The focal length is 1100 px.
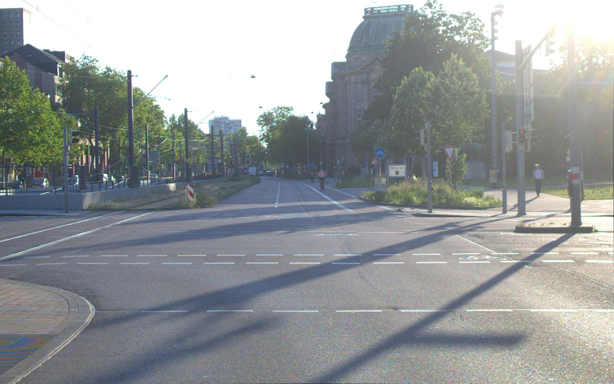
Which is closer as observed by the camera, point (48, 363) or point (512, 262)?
point (48, 363)

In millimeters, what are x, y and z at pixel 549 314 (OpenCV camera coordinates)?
(2658, 1357, 11904)

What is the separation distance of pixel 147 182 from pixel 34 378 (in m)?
53.8

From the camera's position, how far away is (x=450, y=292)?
1398cm

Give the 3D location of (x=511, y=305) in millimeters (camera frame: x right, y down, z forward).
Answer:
(2376, 1338, 12607)

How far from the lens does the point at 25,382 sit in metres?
7.97

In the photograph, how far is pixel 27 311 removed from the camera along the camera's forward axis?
11888 mm

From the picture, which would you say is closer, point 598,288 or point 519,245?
point 598,288

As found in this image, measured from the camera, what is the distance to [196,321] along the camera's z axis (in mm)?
11257

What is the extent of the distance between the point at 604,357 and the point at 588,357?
13cm

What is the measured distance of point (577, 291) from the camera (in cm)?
1404

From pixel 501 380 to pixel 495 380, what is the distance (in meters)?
0.08

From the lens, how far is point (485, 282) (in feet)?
49.6

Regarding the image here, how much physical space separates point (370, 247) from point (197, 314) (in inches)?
406

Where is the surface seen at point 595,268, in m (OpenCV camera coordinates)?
(4.53, 1.24, 17.11)

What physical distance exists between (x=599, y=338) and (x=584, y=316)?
156cm

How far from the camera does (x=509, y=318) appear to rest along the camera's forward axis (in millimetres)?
11553

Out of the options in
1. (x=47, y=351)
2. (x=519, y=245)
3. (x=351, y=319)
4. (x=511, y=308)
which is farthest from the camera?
(x=519, y=245)

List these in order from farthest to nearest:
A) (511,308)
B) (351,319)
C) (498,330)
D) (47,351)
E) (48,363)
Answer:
(511,308) → (351,319) → (498,330) → (47,351) → (48,363)

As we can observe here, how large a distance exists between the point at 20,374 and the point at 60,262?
10.7 meters

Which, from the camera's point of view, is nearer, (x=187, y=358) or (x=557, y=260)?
(x=187, y=358)

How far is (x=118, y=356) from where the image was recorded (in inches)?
361

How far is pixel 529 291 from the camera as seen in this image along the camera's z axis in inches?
546
